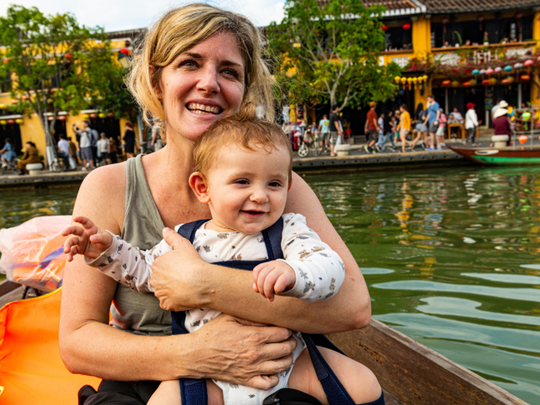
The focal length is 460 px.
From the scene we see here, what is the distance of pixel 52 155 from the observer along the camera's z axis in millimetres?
20365

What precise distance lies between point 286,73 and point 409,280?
260 cm

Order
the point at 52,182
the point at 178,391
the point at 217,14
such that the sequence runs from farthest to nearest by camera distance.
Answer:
1. the point at 52,182
2. the point at 217,14
3. the point at 178,391

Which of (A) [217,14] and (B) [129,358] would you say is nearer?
(B) [129,358]

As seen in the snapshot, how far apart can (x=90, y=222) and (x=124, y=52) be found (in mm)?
11297

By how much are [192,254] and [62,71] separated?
2480 centimetres

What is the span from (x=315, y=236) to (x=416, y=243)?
14.7ft

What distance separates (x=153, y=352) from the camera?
4.61 feet

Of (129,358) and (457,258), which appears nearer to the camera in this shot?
(129,358)

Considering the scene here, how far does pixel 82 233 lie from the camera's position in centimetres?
139

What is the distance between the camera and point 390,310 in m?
3.72

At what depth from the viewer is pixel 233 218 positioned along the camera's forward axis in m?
1.51

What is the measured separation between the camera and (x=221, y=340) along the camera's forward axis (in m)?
1.37

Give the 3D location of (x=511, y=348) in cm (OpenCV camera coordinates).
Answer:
(157, 95, 300)

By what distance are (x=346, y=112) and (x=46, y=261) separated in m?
23.4

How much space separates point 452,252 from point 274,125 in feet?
13.8

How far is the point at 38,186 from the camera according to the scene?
15843mm

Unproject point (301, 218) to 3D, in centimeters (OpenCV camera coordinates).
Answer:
(11, 5, 157)

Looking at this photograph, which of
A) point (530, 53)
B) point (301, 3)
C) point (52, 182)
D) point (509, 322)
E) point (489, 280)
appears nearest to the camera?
point (509, 322)

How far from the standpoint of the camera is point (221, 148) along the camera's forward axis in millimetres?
1534

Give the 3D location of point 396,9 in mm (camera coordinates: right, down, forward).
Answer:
(6508, -9951, 23762)

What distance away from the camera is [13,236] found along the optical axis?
3.25 m

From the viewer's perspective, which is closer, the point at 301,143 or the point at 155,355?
the point at 155,355
